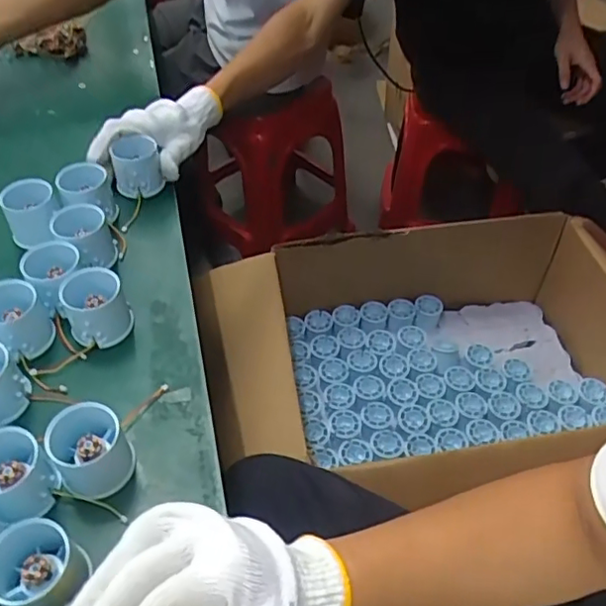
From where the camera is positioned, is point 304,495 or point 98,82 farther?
point 98,82

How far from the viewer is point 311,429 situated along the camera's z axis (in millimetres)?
1029

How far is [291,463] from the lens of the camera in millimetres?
614

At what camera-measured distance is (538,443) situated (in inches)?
30.46

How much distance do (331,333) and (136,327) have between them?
66.2 cm

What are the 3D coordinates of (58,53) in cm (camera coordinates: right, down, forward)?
(-38.2, -39.0, 92.5)

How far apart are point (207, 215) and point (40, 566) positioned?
4.516 ft

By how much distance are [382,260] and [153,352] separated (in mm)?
674

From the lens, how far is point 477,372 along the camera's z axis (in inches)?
43.63

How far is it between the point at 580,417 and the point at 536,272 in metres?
0.320

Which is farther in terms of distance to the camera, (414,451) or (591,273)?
(591,273)

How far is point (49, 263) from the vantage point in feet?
1.839

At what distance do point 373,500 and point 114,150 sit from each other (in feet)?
1.540

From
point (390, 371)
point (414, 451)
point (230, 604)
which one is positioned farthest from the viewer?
point (390, 371)

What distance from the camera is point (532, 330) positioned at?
4.001 feet

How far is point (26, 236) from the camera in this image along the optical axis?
24.39 inches

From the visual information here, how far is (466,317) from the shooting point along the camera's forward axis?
4.119 ft

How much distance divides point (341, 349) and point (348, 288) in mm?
121

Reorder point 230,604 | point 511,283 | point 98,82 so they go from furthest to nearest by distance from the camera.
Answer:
point 511,283 → point 98,82 → point 230,604

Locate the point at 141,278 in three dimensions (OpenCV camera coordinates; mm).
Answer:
(-164, -25, 600)

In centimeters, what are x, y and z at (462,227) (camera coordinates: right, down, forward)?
(29.5, -14.0, 108.9)

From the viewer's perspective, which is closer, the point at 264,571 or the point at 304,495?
the point at 264,571

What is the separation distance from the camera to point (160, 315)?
56.2 cm
